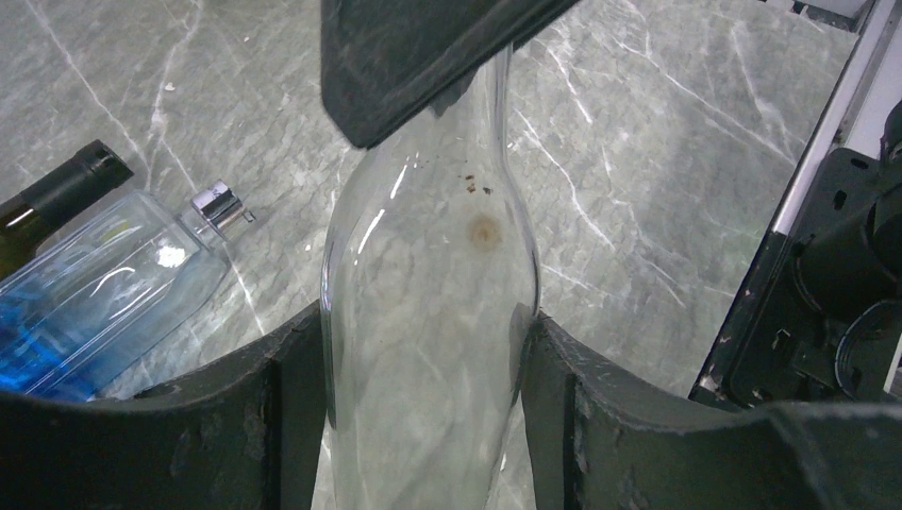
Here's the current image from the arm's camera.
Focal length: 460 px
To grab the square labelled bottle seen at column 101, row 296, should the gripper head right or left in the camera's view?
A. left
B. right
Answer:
A
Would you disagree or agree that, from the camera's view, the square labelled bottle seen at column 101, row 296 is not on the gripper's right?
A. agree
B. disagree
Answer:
A
